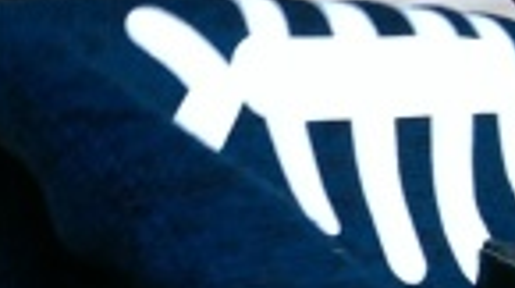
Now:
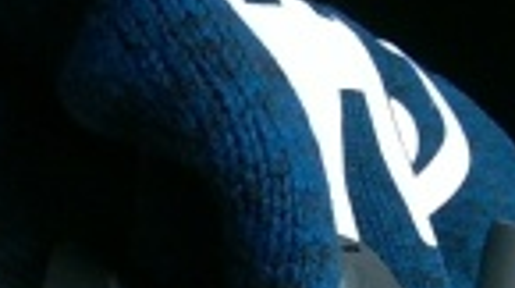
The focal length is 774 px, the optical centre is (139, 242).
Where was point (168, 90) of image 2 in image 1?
moved
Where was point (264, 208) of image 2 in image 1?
moved
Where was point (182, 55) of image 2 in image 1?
moved
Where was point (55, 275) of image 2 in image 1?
on the gripper
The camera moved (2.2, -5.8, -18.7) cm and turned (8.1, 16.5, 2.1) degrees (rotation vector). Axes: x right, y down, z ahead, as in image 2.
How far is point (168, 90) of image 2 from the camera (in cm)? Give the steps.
Same point in image 1: it moved, so can't triangulate
Estimated depth ≈ 7.9 cm
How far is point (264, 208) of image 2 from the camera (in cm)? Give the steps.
Same point in image 1: it moved, so can't triangulate
Estimated depth ≈ 7.8 cm
